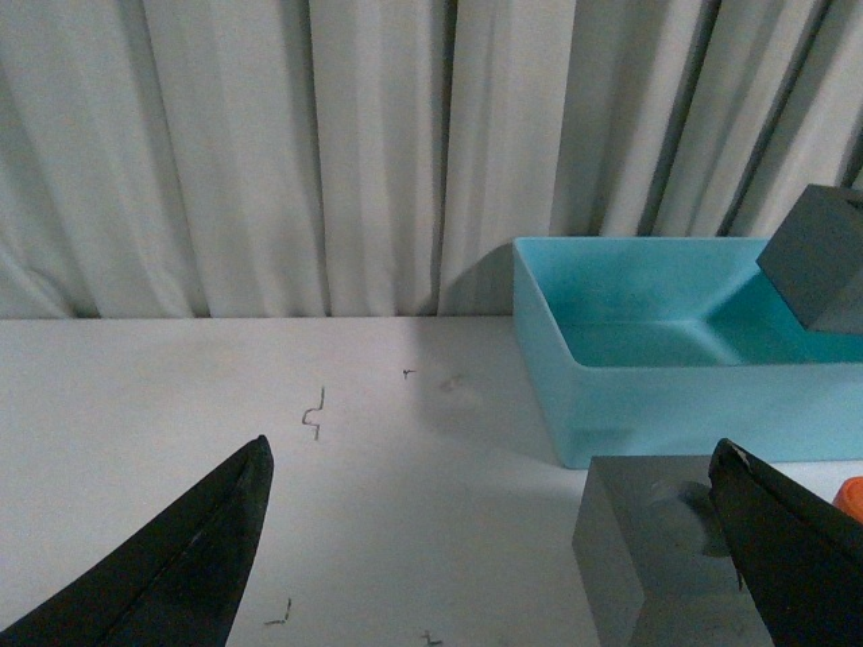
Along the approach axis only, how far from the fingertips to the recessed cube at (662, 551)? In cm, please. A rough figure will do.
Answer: Looks like 9 cm.
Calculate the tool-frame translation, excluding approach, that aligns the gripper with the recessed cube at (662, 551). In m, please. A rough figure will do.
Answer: The gripper should go 0.10 m to the right and 0.15 m down.
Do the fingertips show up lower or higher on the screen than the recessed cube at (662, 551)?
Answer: The fingertips are higher in the picture.
